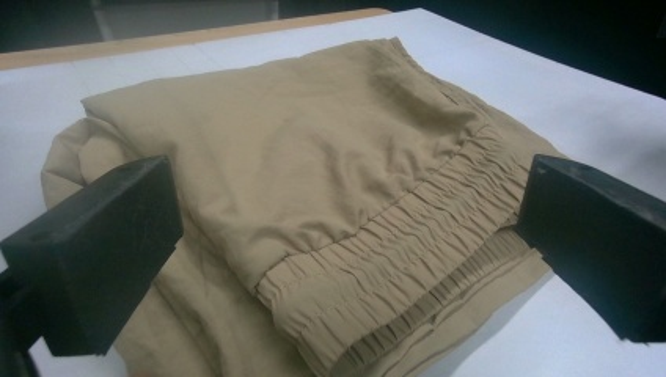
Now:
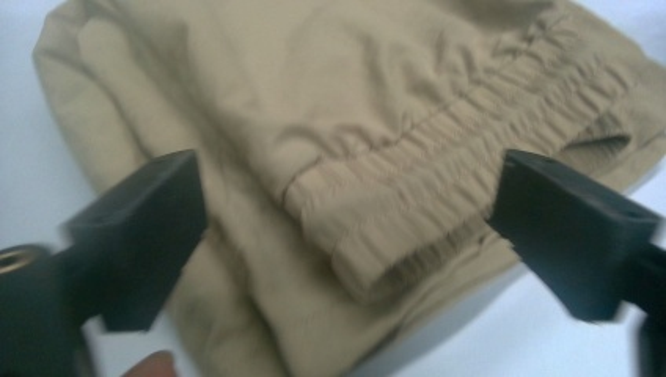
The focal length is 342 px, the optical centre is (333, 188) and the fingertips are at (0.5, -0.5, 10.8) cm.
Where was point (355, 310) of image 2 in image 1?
out of view
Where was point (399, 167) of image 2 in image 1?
[358, 256]
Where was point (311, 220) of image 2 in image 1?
[280, 310]
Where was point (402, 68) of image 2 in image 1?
[358, 170]
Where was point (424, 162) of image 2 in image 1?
[379, 251]
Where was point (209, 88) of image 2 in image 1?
[194, 197]
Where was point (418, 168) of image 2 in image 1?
[374, 256]
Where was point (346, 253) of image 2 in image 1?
[310, 338]
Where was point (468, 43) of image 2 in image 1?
[412, 147]
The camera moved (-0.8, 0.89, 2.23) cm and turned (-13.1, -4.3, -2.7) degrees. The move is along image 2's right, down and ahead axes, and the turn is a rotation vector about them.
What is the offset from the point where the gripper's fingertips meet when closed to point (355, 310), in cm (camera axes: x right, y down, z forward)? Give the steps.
Same point in image 1: out of view, so can't triangulate
Depth ≈ 12.5 cm
Right of the camera = (x − centre x) × depth ÷ focal length = (355 − 333) × 12.5 ÷ 342 = 0.8 cm
Down from the camera = (y − centre y) × depth ÷ focal length = (310 − 188) × 12.5 ÷ 342 = 4.5 cm
Offset = (right, down, depth) − fingertips = (0.8, 4.5, 12.5) − (0.5, -0.5, 10.8) = (0.3, 5.0, 1.7) cm
Between the fingers? no
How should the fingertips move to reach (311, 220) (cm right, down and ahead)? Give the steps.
Same point in image 1: (280, 310)
Lens distortion: small
With the camera's turn undone = (280, 310) rotated by (13.1, 4.3, 2.7) degrees = (305, 225)
Shift in x = 305 − 311 = -6 px, too small to triangulate
Depth ≈ 13.3 cm
Right of the camera = (x − centre x) × depth ÷ focal length = (311 − 333) × 13.3 ÷ 342 = -0.9 cm
Down from the camera = (y − centre y) × depth ÷ focal length = (220 − 188) × 13.3 ÷ 342 = 1.2 cm
Offset = (right, down, depth) − fingertips = (-0.9, 1.2, 13.3) − (0.5, -0.5, 10.8) = (-1.4, 1.7, 2.5) cm
Between the fingers? no
